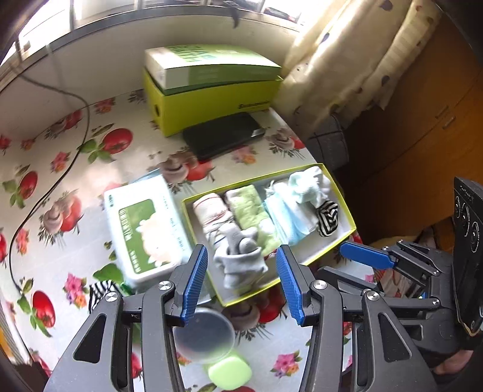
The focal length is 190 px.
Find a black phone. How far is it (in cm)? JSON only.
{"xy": [208, 139], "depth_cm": 33.1}
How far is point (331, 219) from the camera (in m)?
0.300
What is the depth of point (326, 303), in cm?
6.4
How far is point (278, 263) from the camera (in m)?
0.111
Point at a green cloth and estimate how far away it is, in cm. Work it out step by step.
Location: (244, 200)
Endpoints: (237, 188), (270, 253)
Span in pixels = sqrt((270 - 237)^2 + (253 - 188)^2) = 73 px
Real span ≈ 10.1 cm
Distance from the camera = focal length * real span / span in pixels = 190 * 10.1 / 73 = 26.3 cm
